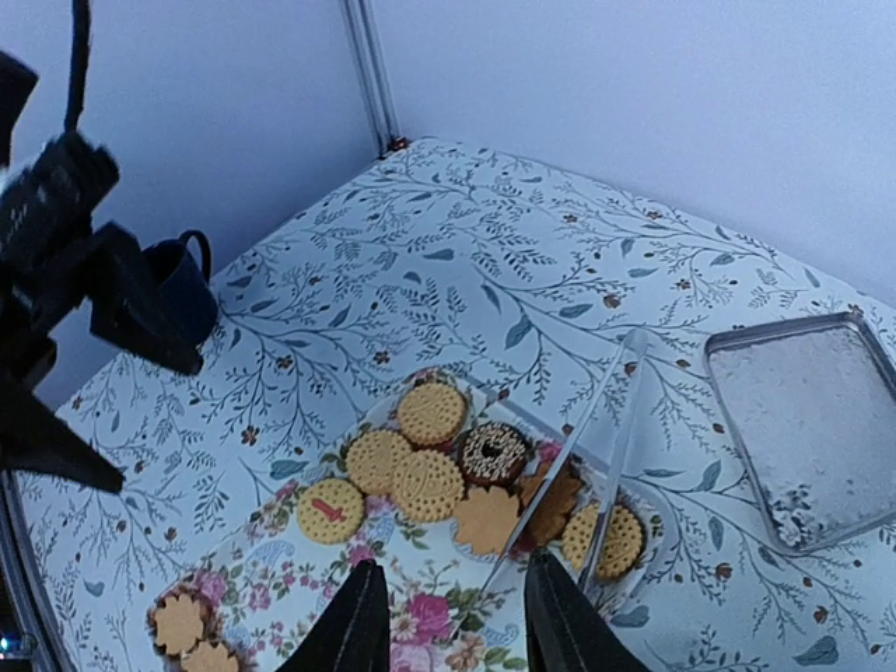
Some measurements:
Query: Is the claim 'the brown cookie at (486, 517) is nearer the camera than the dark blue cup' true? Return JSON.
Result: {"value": "yes"}
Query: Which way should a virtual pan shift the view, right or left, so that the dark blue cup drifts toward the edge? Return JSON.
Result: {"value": "right"}
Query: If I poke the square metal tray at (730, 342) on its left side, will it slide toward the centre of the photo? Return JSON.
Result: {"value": "no"}
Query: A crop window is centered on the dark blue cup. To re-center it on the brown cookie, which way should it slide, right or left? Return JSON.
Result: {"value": "right"}
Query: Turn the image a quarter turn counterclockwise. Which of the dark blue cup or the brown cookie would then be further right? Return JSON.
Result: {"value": "the brown cookie"}
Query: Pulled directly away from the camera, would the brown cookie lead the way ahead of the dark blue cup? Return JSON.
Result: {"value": "no"}
